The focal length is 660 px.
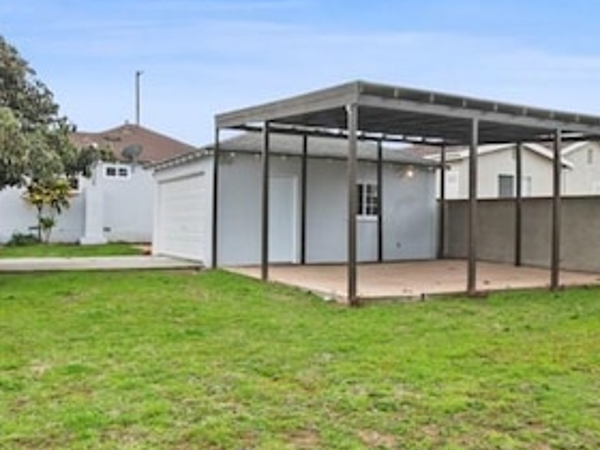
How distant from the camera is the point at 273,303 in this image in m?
8.87

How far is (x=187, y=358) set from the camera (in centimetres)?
575

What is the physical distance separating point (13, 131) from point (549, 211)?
10018 millimetres

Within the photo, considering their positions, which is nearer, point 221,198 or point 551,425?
point 551,425

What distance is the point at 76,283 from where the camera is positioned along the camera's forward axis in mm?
10830

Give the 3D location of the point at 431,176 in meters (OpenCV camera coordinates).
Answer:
(3.24, -1.17, 15.84)

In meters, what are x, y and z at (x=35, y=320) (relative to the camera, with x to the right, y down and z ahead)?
(-2.83, 1.04, 7.59)

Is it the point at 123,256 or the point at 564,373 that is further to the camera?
the point at 123,256

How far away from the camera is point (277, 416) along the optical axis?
4167 millimetres

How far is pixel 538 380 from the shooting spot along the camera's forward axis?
490cm

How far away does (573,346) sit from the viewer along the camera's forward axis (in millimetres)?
6118

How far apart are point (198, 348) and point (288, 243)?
813 centimetres

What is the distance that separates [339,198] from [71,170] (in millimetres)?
5482

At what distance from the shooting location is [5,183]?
1184 centimetres

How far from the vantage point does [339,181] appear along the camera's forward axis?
1467 centimetres

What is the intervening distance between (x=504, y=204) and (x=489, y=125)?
3.62m

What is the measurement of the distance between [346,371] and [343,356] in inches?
21.3

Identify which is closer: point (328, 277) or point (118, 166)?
point (328, 277)

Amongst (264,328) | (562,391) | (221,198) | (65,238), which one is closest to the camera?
(562,391)

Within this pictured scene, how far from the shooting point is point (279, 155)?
13.9 metres

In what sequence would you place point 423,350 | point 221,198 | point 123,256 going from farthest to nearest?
point 123,256
point 221,198
point 423,350

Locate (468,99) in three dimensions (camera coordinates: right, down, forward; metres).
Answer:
(2.56, -1.90, 9.76)

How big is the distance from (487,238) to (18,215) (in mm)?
14642
